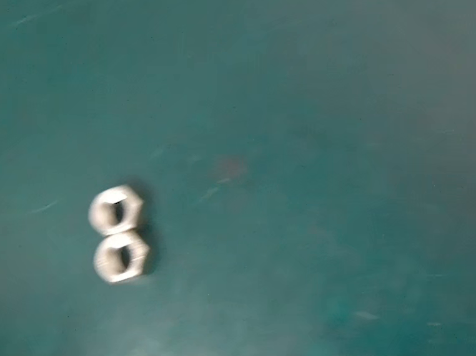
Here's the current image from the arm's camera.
<question>How far from the camera would you say the shiny silver hexagonal nut at (118, 269) is?</question>
<answer>Roughly 9.1 in.</answer>
<question>Set the gripper width for the shiny silver hexagonal nut at (118, 269): how wide is it?</question>
<answer>Roughly 1.1 in.</answer>
